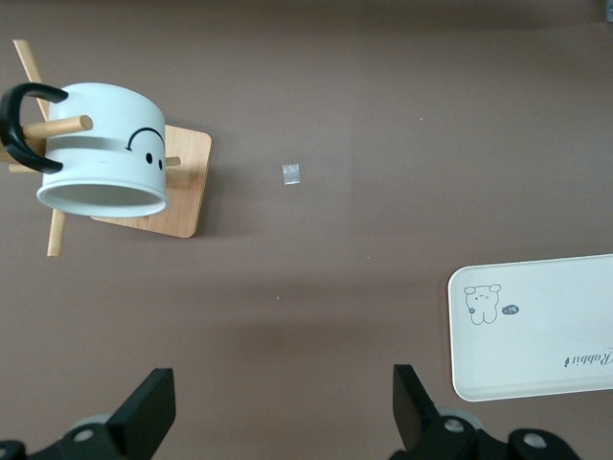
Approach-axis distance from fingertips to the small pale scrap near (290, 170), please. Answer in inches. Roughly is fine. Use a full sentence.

The remaining forward travel before the fingers are even with the small pale scrap near (290, 170) is 16 inches.

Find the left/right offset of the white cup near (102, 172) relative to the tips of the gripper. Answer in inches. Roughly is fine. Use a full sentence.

With respect to the gripper tips, the lateral displacement of the white cup near (102, 172) is 6 inches left.

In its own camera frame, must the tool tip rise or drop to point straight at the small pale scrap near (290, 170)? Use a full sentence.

In image space, the end effector points at the small pale scrap near (290, 170) after moving up.

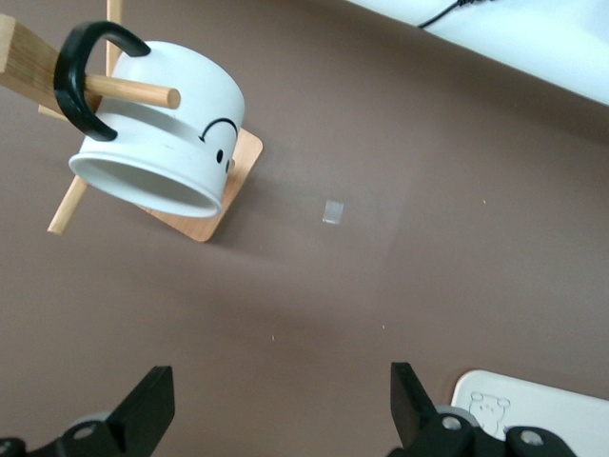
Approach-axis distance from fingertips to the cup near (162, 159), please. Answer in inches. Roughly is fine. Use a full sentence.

The remaining forward travel before the fingers are even with the cup near (162, 159) is 2 inches.

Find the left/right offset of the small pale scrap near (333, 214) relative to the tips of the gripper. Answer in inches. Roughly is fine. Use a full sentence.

With respect to the gripper tips, the lateral displacement of the small pale scrap near (333, 214) is 2 inches right.

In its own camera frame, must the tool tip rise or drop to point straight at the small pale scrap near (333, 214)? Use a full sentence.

In image space, the end effector points at the small pale scrap near (333, 214) after moving up.

